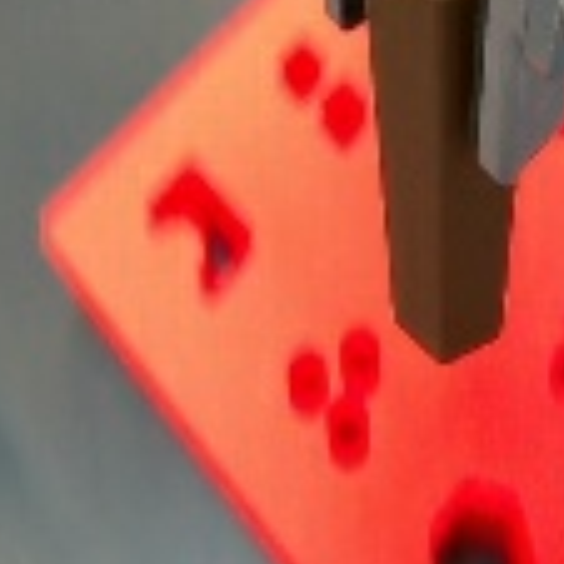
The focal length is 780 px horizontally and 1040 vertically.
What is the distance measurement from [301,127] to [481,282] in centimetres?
15.5

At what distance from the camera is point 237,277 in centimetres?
30.1

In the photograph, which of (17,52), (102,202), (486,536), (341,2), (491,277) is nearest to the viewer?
(341,2)

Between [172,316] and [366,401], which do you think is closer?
[366,401]

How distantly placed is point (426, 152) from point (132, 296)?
17.9 centimetres

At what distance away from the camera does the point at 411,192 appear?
6.27 inches

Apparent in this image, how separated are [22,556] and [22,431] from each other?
39mm

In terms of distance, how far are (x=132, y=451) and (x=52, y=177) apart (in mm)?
114

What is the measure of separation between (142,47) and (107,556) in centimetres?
19.1

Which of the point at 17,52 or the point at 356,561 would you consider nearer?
the point at 356,561

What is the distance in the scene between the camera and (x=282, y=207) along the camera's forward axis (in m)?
0.31

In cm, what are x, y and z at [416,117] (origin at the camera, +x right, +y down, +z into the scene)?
(2.5, -2.3, 14.2)

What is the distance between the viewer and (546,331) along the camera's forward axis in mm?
278

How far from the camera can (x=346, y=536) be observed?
26.4 centimetres

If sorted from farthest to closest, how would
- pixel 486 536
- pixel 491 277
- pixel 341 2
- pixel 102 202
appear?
pixel 102 202 → pixel 486 536 → pixel 491 277 → pixel 341 2

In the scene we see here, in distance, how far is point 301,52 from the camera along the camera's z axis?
33.7cm

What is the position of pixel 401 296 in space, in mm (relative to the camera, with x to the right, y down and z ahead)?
(30, 3, 190)

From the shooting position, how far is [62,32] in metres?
0.42

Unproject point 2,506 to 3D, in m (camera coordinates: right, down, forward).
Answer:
(-0.109, 0.066, 0.337)

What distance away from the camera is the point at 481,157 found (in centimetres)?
13.5

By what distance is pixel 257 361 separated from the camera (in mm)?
289

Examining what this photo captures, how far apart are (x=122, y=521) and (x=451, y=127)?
22.9 centimetres
